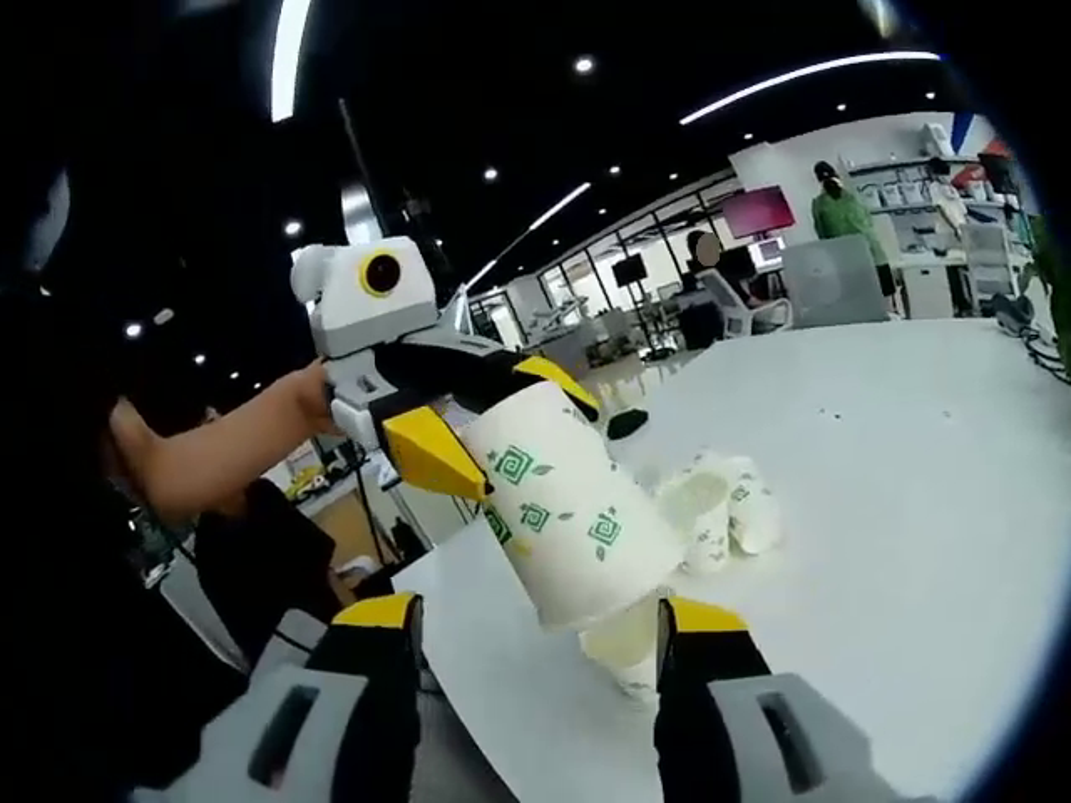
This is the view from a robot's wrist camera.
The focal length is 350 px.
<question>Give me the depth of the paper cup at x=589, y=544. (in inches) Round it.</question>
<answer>The depth is 4 inches.</answer>
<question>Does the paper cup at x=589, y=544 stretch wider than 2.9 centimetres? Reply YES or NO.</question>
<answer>YES</answer>
